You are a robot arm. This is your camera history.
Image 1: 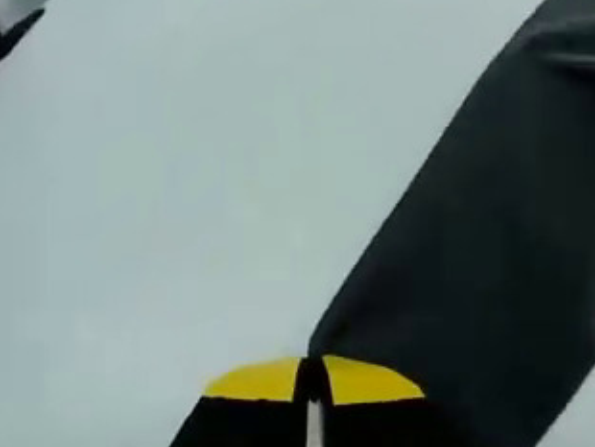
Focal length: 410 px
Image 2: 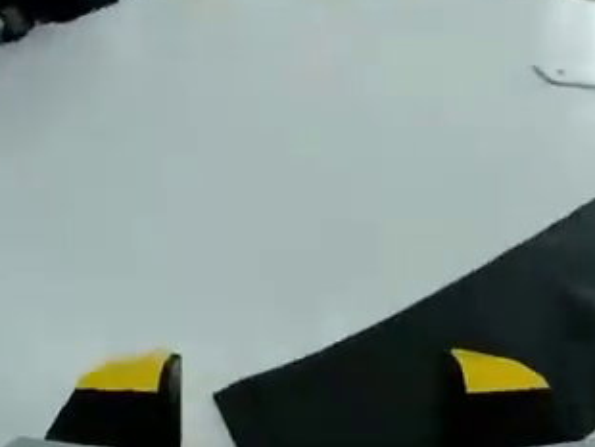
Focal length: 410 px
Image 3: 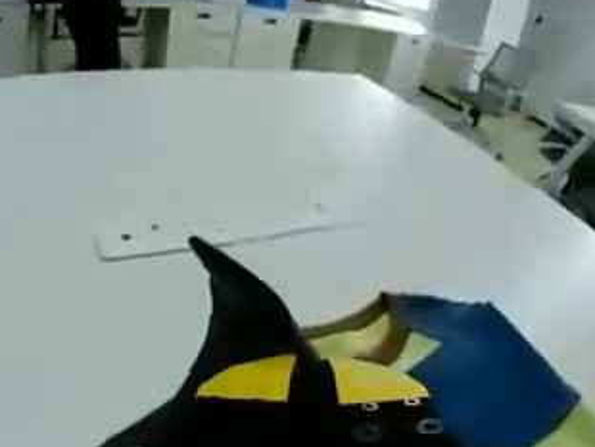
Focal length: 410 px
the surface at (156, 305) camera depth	13 inches
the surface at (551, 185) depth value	77 inches
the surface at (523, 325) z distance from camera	15 inches
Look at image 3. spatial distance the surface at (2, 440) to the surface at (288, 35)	97 inches
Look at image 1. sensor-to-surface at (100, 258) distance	9 inches
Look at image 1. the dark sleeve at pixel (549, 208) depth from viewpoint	5 inches
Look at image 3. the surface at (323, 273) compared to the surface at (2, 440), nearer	the surface at (2, 440)
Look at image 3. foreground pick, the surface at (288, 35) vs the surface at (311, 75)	the surface at (311, 75)
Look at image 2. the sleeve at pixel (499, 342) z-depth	7 inches
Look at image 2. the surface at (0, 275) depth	9 inches
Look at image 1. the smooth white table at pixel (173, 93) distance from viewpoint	11 inches
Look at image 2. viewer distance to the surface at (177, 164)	12 inches
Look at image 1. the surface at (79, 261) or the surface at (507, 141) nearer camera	the surface at (507, 141)
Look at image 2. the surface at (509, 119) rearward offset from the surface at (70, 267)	4 inches
